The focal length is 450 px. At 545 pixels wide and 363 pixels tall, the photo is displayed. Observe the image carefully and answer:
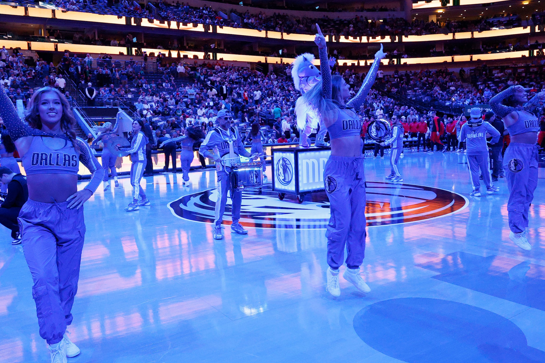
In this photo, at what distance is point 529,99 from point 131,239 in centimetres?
568

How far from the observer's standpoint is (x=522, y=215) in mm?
5154

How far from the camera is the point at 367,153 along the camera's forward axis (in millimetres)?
21985

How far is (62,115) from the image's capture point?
286cm

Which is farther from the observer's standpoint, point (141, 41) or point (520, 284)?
point (141, 41)

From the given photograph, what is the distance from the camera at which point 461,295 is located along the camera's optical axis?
3.82 metres

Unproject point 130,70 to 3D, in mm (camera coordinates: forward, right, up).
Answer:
(24643, -7999, 6228)

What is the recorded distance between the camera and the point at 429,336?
3103mm

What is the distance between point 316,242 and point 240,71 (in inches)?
1112

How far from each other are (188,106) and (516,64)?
32.4m

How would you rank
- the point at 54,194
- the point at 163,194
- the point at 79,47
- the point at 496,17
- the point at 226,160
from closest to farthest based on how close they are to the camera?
1. the point at 54,194
2. the point at 226,160
3. the point at 163,194
4. the point at 79,47
5. the point at 496,17

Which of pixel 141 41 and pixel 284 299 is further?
pixel 141 41

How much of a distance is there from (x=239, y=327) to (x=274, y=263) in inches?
64.1

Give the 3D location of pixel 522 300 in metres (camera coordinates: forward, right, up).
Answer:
(3.67, 2.01, -0.96)

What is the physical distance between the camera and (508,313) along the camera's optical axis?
343 cm

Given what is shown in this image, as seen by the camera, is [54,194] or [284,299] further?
[284,299]

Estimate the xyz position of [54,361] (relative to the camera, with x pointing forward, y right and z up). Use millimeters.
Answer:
(2661, -1311, -1083)

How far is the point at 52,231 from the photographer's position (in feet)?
8.96

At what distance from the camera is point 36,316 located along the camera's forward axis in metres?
3.73

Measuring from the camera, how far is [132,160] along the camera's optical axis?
9135mm

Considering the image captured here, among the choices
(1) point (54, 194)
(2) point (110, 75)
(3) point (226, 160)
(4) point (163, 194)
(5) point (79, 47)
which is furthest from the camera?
(5) point (79, 47)

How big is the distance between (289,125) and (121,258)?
48.4ft

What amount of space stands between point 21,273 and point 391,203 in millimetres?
6170
